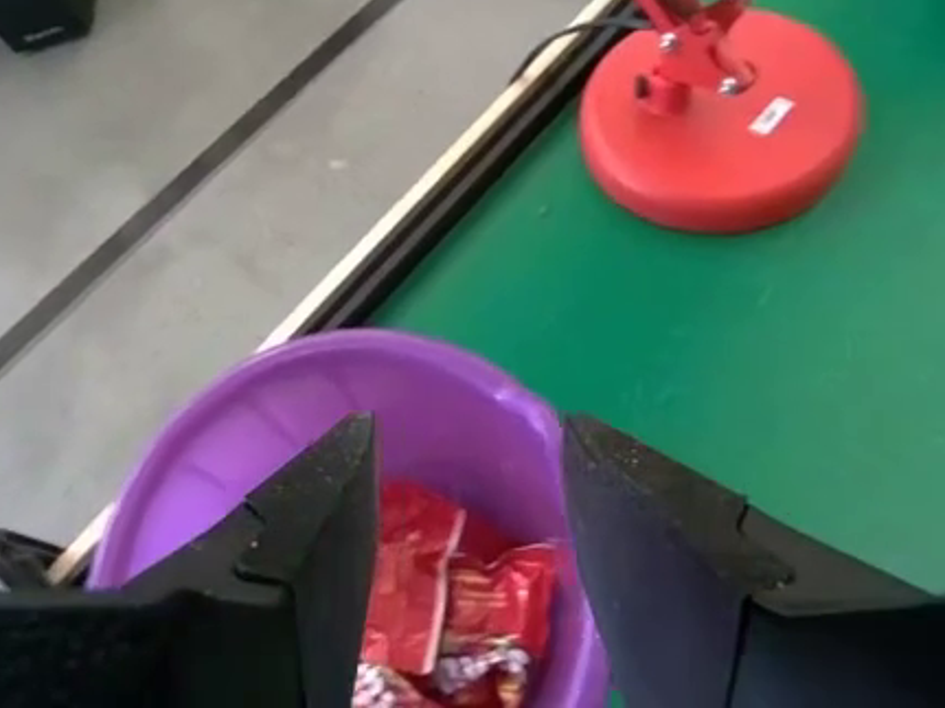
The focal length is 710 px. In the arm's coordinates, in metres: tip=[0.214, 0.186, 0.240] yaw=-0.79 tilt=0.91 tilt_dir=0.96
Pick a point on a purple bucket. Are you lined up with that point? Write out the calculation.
Purple bucket: at (472, 435)
Going straight down, the gripper lands at: (551, 612)
Gap right in the picture ≈ -0.021 m
Gap up in the picture ≈ 0.057 m
Picture right, in the arm's axes = (cos(yaw), sin(yaw)) = (cos(-0.79), sin(-0.79)) = (0.704, -0.710)
Picture up, in the arm's axes = (-sin(yaw), cos(yaw)) = (0.710, 0.704)
Move = gap right × picture right + gap up × picture up = -0.021 × (0.704, -0.710) + 0.057 × (0.710, 0.704) = (0.026, 0.055) m
New position = tip + move = (0.214, 0.186) + (0.026, 0.055) = (0.240, 0.241) m
Distance to move = √(0.026² + 0.055²) = 0.061 m
Lined up (within 0.02 m)? 0.061 ≥ 0.02, so no
